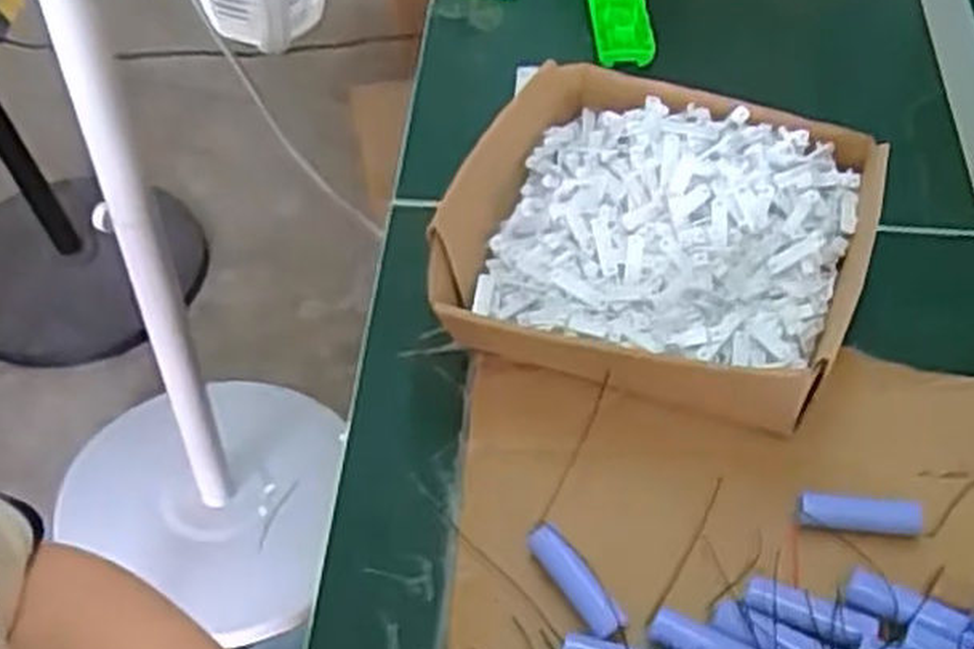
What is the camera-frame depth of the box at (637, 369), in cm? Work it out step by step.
Edge pixels: (448, 187), (859, 300)
True size parallel to the image plane ≈ 25.8 cm
Size in the image = √((859 − 448)² + (300 − 187)²) = 426 px
Focal length ≈ 1010 px
Distance = focal length × true size / size in the image = 1010 × 25.8 / 426 = 61.2 cm
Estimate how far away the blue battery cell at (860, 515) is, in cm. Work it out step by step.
Edge pixels: (796, 510), (924, 521)
True size parallel to the image plane ≈ 6.8 cm
Size in the image = √((924 − 796)² + (521 − 510)²) = 128 px
Distance = focal length × true size / size in the image = 1010 × 6.8 / 128 = 53.7 cm
